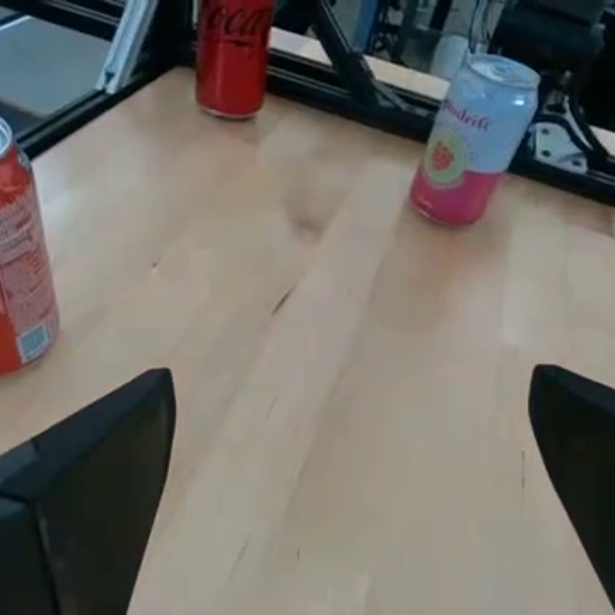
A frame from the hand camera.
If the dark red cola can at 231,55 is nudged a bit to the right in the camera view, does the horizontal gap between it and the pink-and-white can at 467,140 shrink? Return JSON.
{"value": "yes"}
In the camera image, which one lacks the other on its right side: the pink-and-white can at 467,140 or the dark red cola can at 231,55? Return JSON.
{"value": "the pink-and-white can"}
